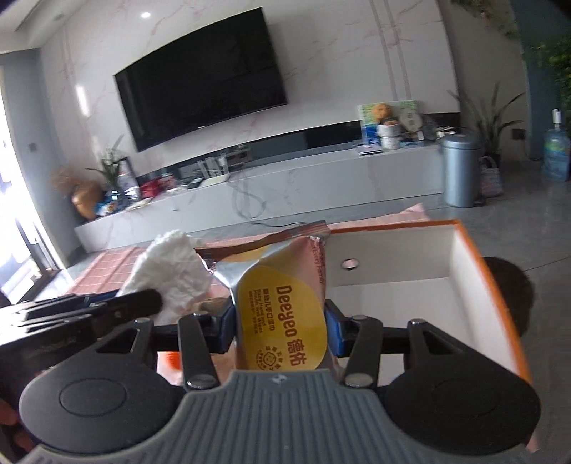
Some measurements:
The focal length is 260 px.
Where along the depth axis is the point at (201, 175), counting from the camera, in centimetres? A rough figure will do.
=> About 191 centimetres.
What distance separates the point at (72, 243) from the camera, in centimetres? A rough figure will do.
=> Looks like 218 centimetres.
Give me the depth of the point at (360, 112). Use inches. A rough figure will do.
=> It's about 60 inches away.
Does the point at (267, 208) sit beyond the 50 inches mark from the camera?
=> Yes.
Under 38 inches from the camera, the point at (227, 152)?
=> No.
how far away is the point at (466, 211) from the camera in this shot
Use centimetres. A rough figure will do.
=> Its depth is about 127 centimetres.
